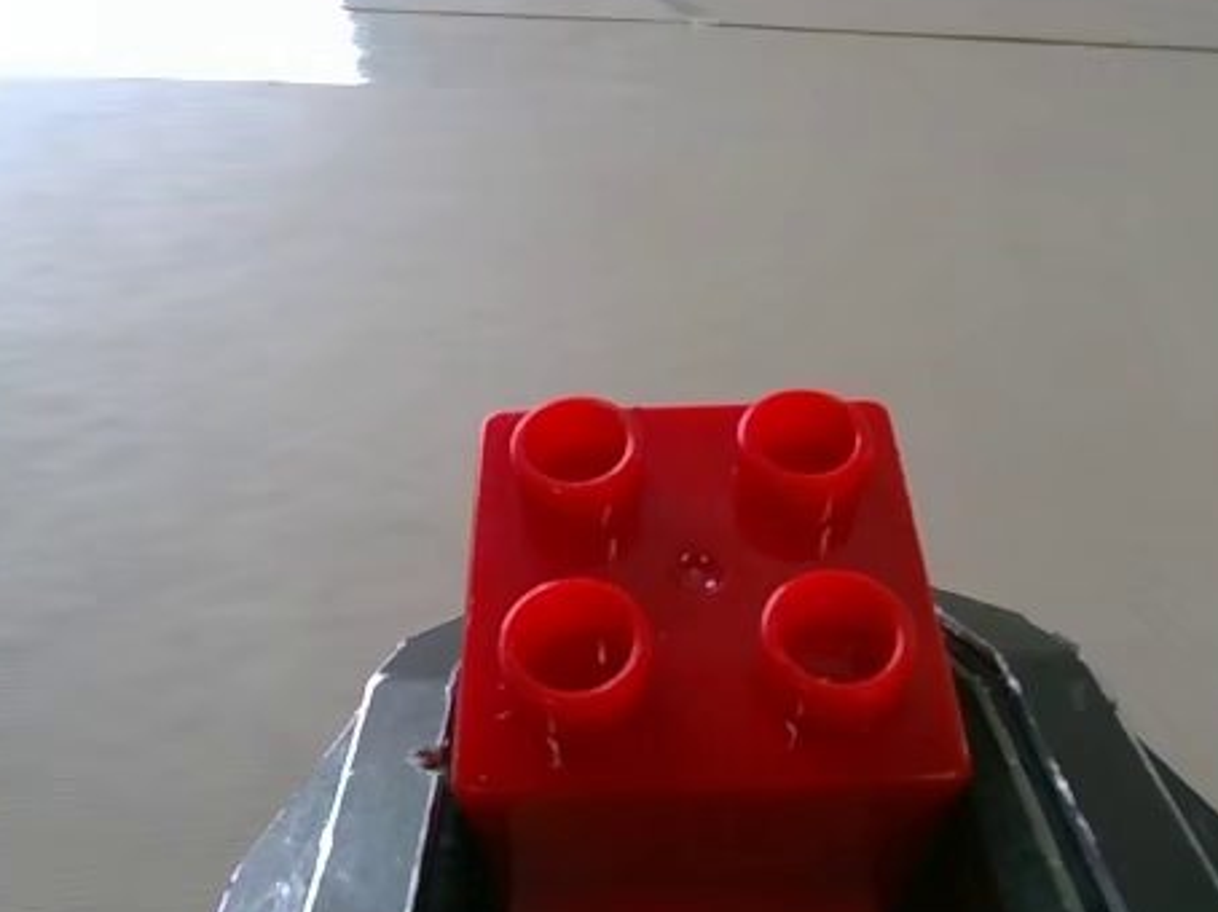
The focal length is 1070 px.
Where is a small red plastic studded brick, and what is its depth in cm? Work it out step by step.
Pixel: (709, 757)
Edges: (460, 683), (948, 670)
Span in the image = sqrt((948 - 460)^2 + (683 - 670)^2) = 488 px
Actual span ≈ 3.2 cm
Depth = focal length * actual span / span in the image = 1070 * 3.2 / 488 = 7.0 cm
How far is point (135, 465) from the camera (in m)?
0.127
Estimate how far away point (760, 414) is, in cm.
7.6
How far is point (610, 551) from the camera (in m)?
0.075
